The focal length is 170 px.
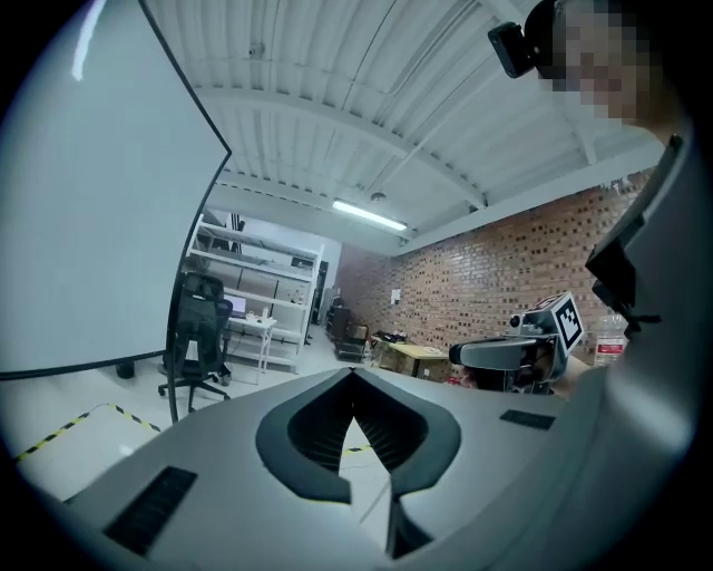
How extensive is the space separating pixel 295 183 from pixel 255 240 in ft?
3.817

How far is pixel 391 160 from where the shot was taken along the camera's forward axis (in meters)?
1.802

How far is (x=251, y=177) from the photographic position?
2.412 metres

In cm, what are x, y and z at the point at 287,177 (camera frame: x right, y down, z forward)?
(-103.9, -167.1, 241.3)

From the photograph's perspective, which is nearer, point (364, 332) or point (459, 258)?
point (459, 258)

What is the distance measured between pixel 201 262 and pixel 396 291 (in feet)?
12.367

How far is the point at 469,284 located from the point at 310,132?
273.9 centimetres

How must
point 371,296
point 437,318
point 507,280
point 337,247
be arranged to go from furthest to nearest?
point 337,247, point 371,296, point 437,318, point 507,280

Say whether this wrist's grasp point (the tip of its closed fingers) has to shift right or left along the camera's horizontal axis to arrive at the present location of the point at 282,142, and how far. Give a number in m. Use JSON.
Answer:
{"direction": "left", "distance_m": 0.890}

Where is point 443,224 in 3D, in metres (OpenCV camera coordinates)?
(1.606, -0.966, 2.645)

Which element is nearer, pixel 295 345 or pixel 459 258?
pixel 459 258

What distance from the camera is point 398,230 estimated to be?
3407mm

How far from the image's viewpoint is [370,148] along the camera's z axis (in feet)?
5.578

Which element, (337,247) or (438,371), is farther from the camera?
(337,247)

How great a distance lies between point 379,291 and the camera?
13.941 feet

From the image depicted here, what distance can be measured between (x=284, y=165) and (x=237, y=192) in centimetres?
138.4

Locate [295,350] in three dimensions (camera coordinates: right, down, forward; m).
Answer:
(-1.087, 1.377, 3.048)

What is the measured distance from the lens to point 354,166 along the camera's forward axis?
203.1 centimetres

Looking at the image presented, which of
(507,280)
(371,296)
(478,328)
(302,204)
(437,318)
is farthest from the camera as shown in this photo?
(371,296)

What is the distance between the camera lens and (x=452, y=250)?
2.366m

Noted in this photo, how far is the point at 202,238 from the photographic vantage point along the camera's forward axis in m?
2.506

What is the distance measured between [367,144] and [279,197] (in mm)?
2107

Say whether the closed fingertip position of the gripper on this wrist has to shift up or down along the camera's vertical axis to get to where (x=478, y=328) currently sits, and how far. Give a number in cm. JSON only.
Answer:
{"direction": "down", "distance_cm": 52.8}

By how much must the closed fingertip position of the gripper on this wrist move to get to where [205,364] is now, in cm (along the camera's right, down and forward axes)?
(-119.6, 63.2, 91.9)

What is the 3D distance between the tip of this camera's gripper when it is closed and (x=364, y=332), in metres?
3.944

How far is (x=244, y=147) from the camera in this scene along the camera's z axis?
1.755 meters

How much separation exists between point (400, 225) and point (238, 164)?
2794mm
